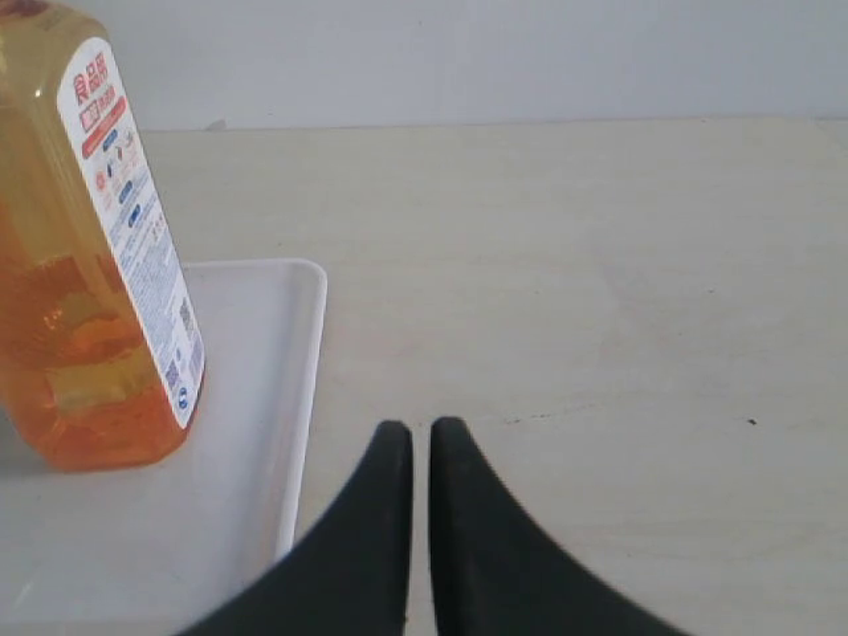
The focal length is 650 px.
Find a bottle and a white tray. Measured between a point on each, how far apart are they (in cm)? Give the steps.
Bottle: pixel (104, 361), depth ≈ 27.9 cm
White tray: pixel (137, 550), depth ≈ 28.9 cm
Difference across the image ≈ 8.5 cm
Depth difference = 28.9 - 27.9 = 1.0 cm
Distance = sqrt(difference across the image^2 + depth difference^2) = sqrt(8.5^2 + 1.0^2) = 8.6 cm
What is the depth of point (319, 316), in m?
0.412
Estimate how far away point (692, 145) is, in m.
0.612
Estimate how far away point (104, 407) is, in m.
0.294
